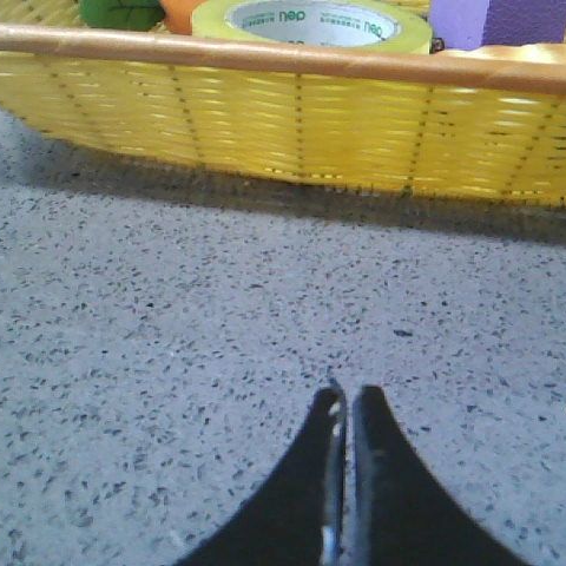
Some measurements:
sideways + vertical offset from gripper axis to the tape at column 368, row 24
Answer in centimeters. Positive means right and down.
(1.3, -8.5)
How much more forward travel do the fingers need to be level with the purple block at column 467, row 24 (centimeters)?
26.7
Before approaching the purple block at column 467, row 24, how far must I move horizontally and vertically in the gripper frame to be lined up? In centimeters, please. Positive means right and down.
(7.3, -8.6)
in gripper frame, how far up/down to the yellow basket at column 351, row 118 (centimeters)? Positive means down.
-4.9
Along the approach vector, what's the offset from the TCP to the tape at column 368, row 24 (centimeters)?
22.3
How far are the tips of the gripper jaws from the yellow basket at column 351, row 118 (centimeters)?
12.8
